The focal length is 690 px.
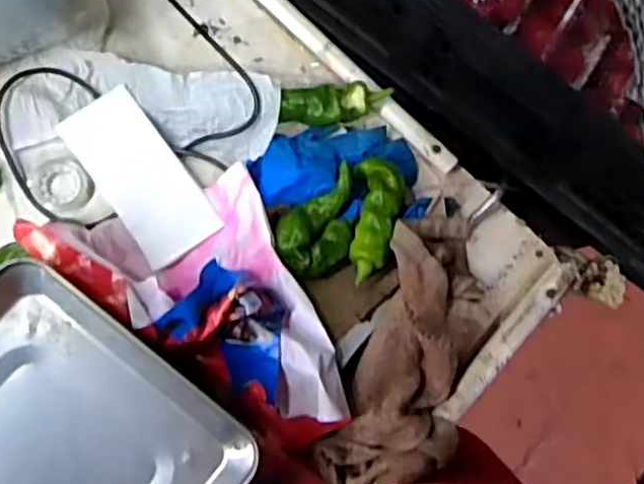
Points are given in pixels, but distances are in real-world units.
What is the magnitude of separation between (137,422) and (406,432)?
237mm

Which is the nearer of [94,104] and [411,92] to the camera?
[94,104]

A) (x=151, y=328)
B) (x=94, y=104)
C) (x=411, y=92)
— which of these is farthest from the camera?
(x=411, y=92)

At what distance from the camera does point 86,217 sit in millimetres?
646

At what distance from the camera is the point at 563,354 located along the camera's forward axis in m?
1.677

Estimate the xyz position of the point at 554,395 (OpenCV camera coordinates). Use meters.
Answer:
(0.581, 0.383, 1.709)

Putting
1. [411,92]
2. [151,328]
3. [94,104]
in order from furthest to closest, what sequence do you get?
[411,92], [94,104], [151,328]

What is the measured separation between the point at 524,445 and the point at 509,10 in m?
1.397

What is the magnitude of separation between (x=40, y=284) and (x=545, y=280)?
450mm

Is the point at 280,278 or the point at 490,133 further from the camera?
the point at 490,133

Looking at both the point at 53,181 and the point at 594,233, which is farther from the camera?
the point at 594,233

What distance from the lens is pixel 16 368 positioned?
1.816 ft

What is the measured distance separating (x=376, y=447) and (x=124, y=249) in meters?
0.295

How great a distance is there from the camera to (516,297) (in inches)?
27.08

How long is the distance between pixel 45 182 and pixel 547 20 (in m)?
0.474

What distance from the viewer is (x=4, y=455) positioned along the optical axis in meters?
0.562

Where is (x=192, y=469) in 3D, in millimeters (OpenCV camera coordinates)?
(-102, 180, 563)

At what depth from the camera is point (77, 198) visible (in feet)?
2.107

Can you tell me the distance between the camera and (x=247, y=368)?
60.9cm

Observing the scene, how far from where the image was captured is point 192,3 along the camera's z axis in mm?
651

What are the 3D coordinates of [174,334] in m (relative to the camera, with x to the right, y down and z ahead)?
(-0.117, 0.073, 0.566)

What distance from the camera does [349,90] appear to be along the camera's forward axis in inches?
24.68

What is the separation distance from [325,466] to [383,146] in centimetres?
30.1
